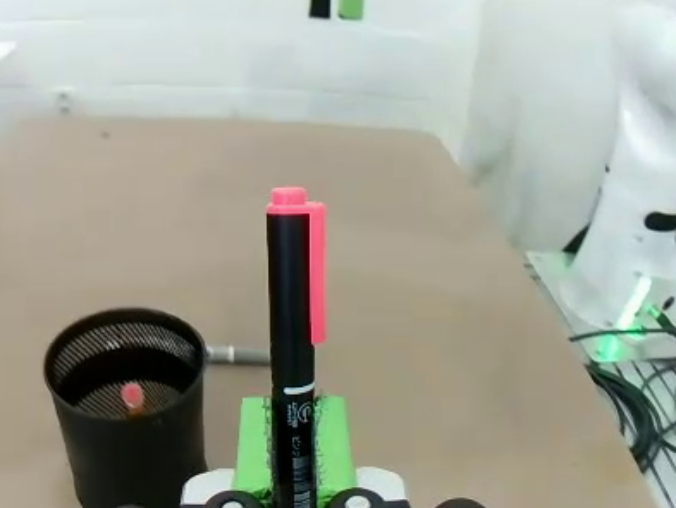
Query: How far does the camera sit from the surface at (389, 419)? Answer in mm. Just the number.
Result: 412
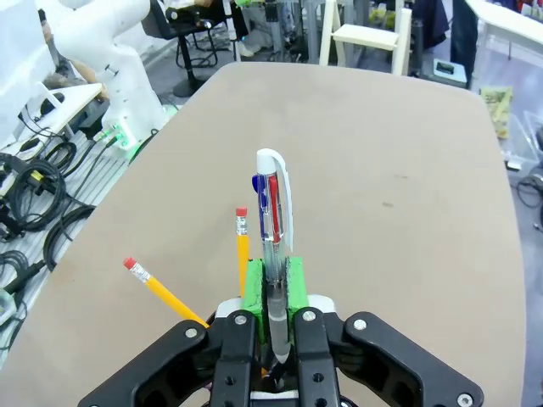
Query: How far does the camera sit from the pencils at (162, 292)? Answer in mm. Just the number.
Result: 172
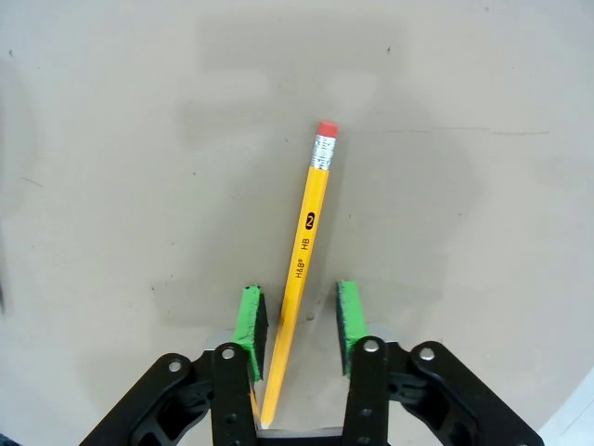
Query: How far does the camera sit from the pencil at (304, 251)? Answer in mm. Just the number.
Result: 136
